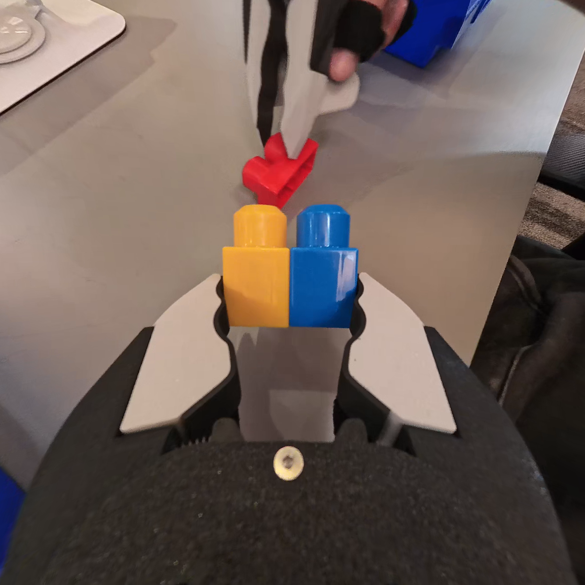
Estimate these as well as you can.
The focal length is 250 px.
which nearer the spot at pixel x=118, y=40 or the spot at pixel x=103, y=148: The spot at pixel x=103, y=148.
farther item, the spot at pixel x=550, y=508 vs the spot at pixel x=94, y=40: The spot at pixel x=94, y=40.
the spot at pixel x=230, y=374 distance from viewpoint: 71mm.
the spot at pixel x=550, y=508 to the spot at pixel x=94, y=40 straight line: 494mm.
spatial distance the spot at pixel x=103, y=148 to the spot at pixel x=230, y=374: 285mm.
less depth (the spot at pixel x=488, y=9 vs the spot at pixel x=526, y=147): The spot at pixel x=526, y=147.
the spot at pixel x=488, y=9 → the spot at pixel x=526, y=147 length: 250mm.
